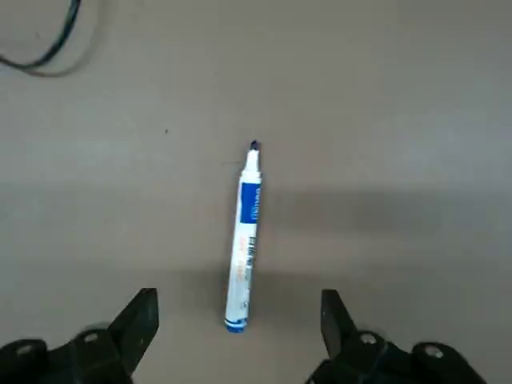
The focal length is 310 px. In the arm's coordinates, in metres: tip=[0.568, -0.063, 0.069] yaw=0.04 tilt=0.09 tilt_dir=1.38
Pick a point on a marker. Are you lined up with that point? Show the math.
Marker: pixel (244, 241)
Going straight down, the gripper lands at: (245, 264)
Error right in the picture: about 0.000 m
Error up in the picture: about 0.016 m
Picture right, in the arm's axes = (cos(yaw), sin(yaw)) = (cos(0.04), sin(0.04)) = (0.999, 0.040)
Picture up, in the arm's axes = (-sin(yaw), cos(yaw)) = (-0.040, 0.999)
Move = error right * picture right + error up * picture up = 0.000 * (0.999, 0.040) + 0.016 * (-0.040, 0.999) = (-0.001, 0.016) m
New position = tip + move = (0.568, -0.063) + (-0.001, 0.016) = (0.567, -0.047) m
Length of the move = sqrt((-0.001)^2 + 0.016^2) = 0.016 m
Lined up (within 0.02 m)? 0.016 < 0.02, so yes
